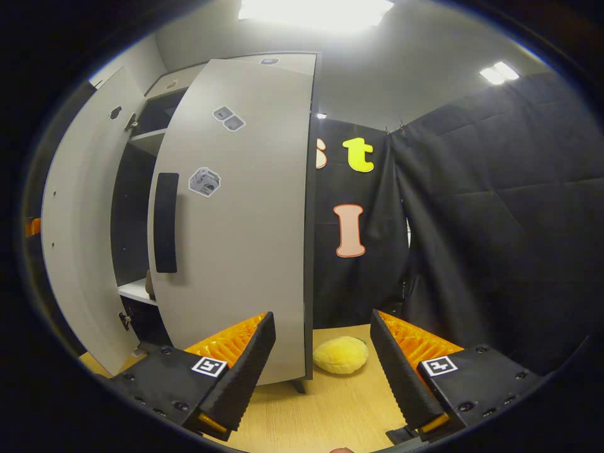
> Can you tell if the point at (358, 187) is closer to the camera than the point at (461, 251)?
No
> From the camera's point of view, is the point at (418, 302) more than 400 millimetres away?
Yes
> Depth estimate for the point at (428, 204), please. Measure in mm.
877 millimetres
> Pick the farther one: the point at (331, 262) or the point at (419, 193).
The point at (331, 262)
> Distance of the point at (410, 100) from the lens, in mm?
965 millimetres
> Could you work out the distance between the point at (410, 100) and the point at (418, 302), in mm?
1471 millimetres
